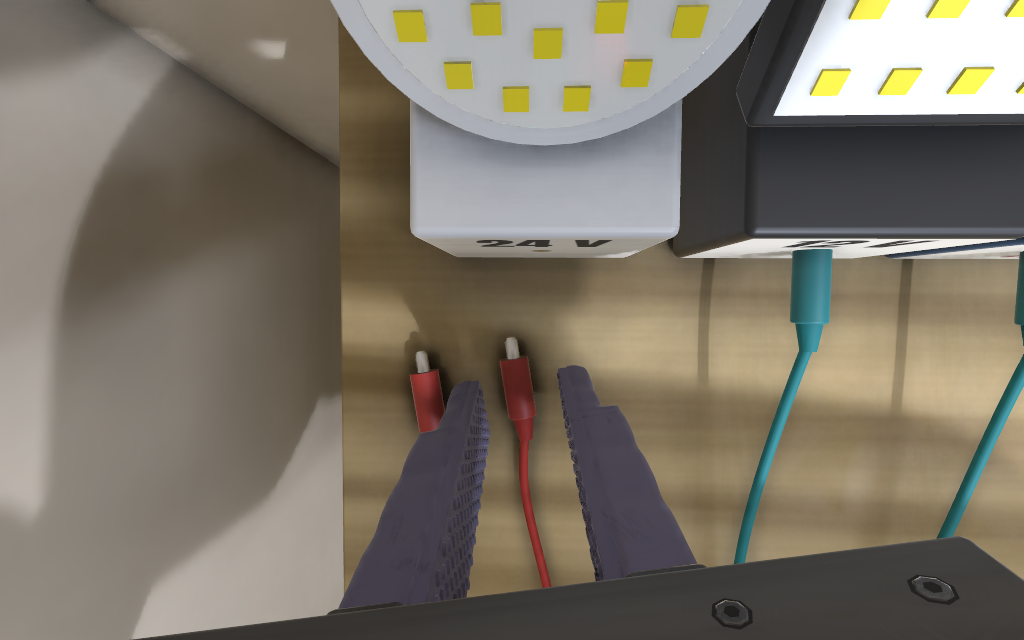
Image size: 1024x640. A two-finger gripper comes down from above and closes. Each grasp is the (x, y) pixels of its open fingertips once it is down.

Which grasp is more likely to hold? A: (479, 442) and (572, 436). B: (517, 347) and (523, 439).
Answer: A

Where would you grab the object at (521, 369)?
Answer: [[467, 427], [570, 440]]

